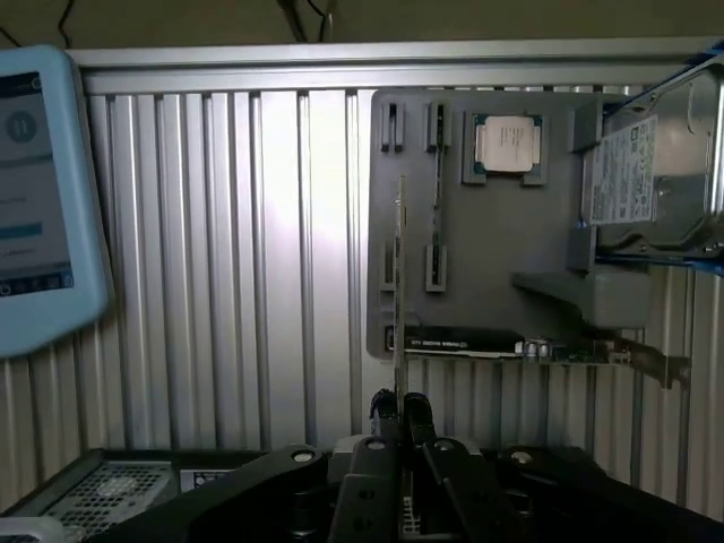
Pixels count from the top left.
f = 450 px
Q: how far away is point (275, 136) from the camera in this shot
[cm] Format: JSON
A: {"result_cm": 36.3}
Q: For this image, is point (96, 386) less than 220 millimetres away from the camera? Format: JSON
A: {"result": false}
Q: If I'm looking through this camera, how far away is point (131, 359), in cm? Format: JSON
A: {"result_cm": 37.8}
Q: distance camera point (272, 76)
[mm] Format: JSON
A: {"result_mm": 358}
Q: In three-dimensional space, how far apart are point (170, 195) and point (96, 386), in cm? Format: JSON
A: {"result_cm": 17.7}
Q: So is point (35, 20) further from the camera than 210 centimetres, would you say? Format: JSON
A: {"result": false}
